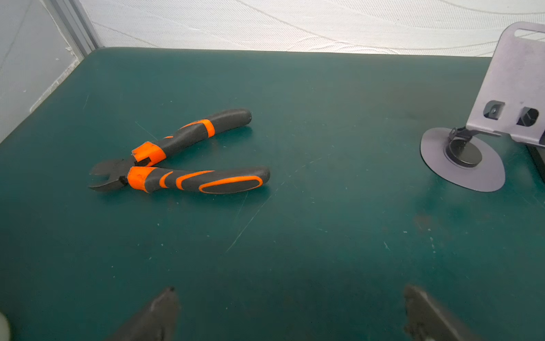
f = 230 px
Point (414,44) is at a depth of 38 centimeters.
In this image, the depth of point (366,30) is roughly 37 centimeters.
In the depth comparison of point (225,57) and point (139,179), the closer one is point (139,179).
Straight-line distance, point (225,57) to point (209,246): 30 centimeters.
Between point (310,201) and point (393,79), the lens is nearest to point (310,201).
